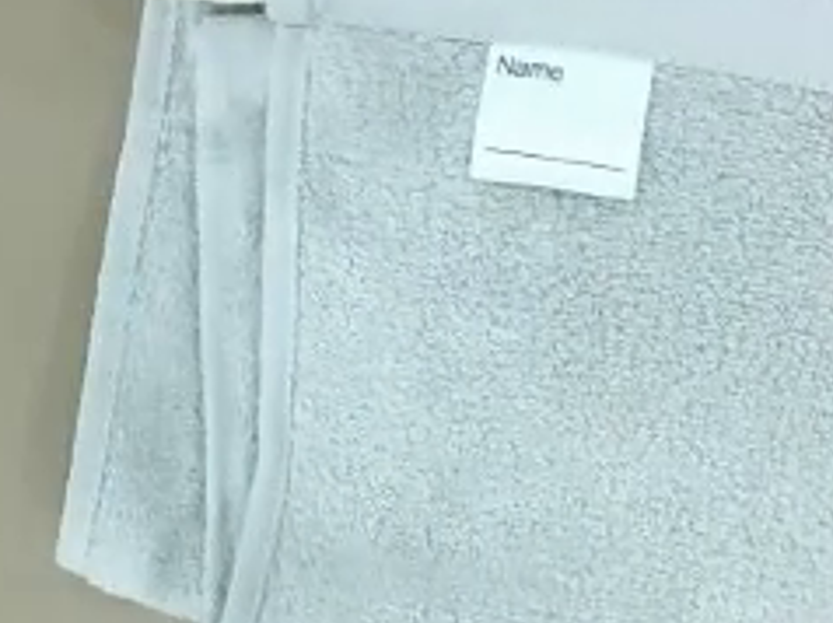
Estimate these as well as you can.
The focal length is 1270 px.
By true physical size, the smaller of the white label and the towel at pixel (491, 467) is the white label.
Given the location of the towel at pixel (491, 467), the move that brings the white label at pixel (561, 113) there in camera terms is 0.011 metres to the left, 0.069 metres down and 0.024 metres forward.
